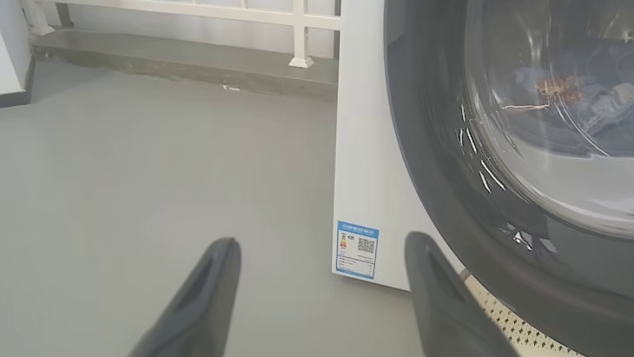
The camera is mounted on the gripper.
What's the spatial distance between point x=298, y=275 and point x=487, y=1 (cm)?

About 52.1 centimeters

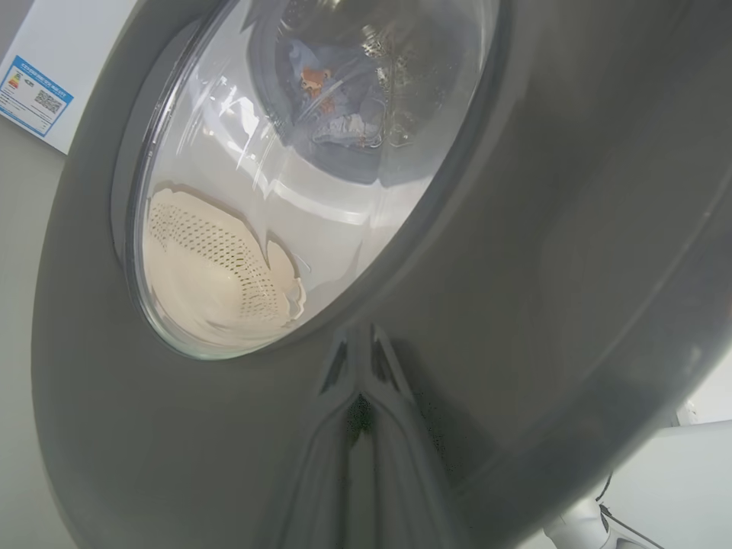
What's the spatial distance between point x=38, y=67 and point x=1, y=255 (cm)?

About 26.1 centimeters

